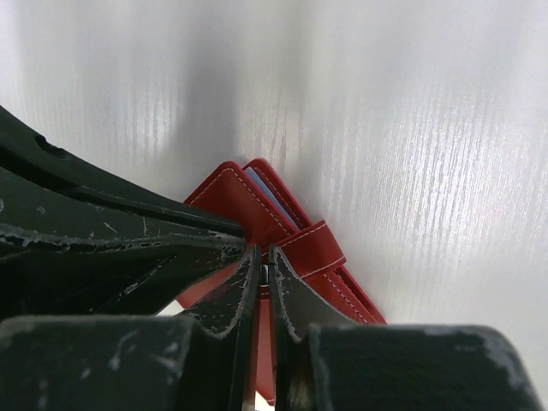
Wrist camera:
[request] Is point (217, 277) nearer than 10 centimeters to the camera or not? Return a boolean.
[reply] False
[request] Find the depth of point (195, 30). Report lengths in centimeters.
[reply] About 15.0 centimeters
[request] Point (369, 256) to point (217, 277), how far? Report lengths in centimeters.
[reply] About 7.3 centimeters
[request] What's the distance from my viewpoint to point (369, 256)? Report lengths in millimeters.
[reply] About 156 millimeters
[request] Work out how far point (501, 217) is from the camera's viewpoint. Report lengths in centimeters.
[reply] About 14.1 centimeters
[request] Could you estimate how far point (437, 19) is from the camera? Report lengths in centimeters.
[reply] About 13.0 centimeters
